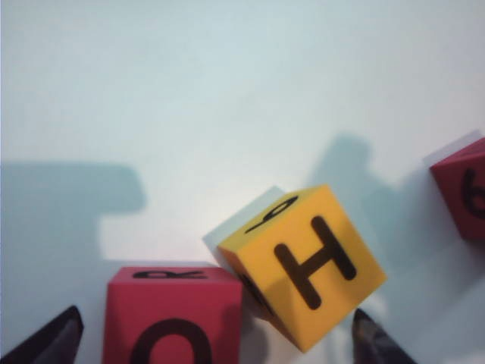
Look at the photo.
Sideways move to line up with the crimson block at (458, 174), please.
Approximately 13.3 cm right.
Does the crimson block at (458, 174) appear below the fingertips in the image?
No.
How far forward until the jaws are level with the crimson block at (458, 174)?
12.0 cm in the pointing direction.
